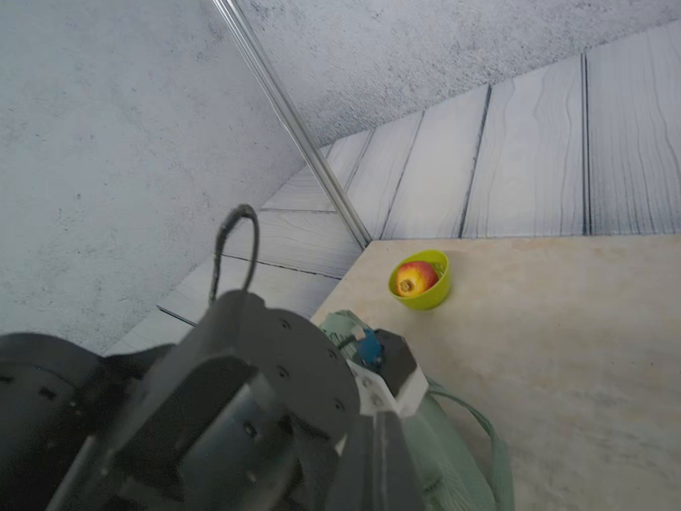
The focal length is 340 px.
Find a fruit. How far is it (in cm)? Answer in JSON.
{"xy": [416, 274], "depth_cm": 51.7}
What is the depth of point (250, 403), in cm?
11.3
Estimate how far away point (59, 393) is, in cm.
13.0
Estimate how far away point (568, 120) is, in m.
0.457
